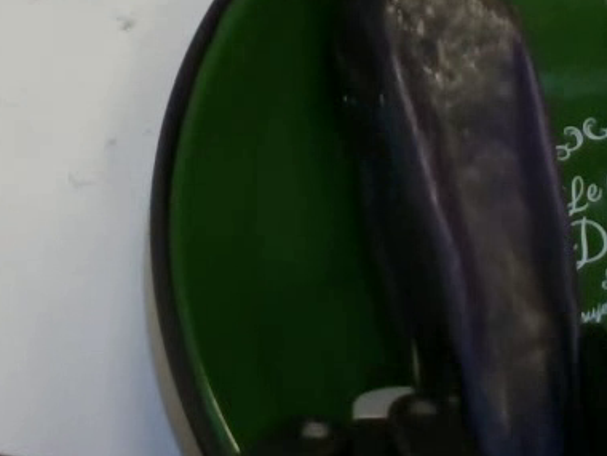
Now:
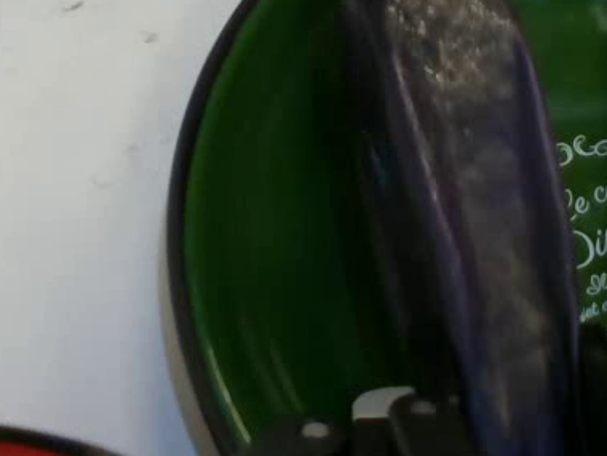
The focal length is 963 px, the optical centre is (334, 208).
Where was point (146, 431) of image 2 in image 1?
[133, 447]
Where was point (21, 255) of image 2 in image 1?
out of view
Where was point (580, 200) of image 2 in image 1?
[592, 188]
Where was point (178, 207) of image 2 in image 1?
[160, 207]
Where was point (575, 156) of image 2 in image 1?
[586, 140]
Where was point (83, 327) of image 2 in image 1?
[64, 337]
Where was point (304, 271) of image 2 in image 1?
[298, 271]
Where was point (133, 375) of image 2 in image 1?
[118, 387]
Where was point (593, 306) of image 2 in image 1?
out of view
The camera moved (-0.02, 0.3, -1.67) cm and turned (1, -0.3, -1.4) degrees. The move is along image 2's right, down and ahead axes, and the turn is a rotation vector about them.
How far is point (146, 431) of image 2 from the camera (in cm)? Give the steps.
Match in image 1: (133, 447)
Lens distortion: small
With the camera's turn undone = (133, 447) rotated by (-1, 0.3, 1.4) degrees = (131, 460)
Parallax in y = 460 − 431 = 29 px
Pixels from centre = 460 − 208 = 252 px
Depth = (focal length × move down − pixels from centre × move ahead) ÷ parallax = (963 × 0.3 − 252 × (-1.67)) ÷ 29 = (288.9 − (-420.84)) ÷ 29 = 709.74 ÷ 29 = 24.5 cm
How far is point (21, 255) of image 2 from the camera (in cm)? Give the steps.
Match in image 1: out of view, so can't triangulate
Depth by eye ≈ 26.0 cm
